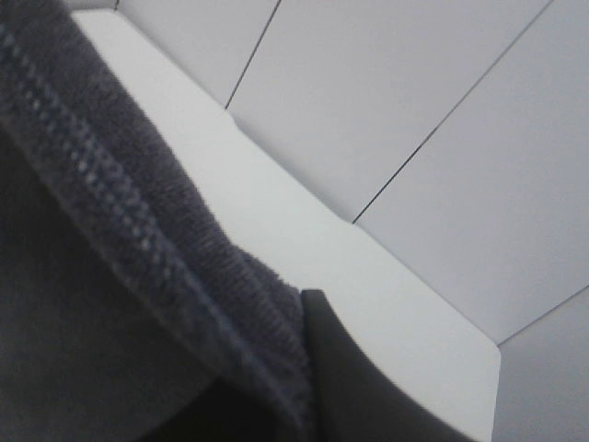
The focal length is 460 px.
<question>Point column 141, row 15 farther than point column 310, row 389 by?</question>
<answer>0.843 m</answer>
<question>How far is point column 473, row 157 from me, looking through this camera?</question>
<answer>0.708 m</answer>
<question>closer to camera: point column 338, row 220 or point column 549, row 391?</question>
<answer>Point column 549, row 391</answer>
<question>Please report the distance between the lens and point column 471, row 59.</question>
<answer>0.650 m</answer>
